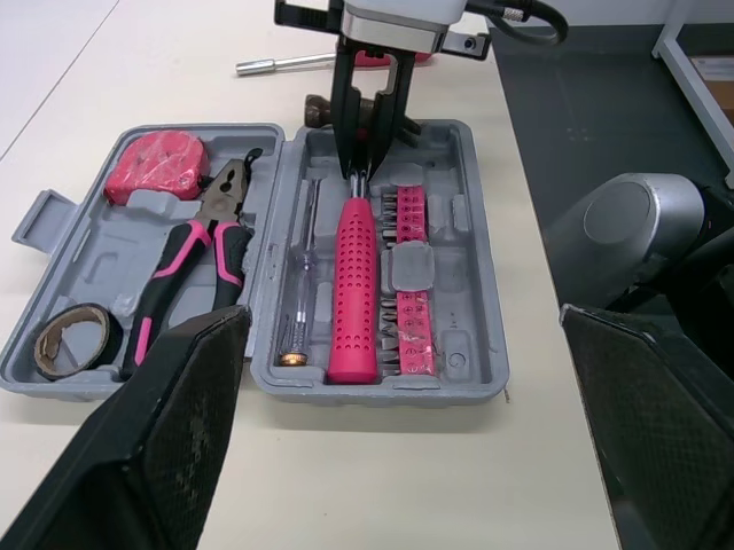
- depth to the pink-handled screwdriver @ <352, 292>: 0.23 meters
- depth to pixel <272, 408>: 0.22 meters
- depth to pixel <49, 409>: 0.22 meters
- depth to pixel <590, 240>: 0.38 meters
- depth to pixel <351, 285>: 0.24 meters
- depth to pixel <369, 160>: 0.27 meters
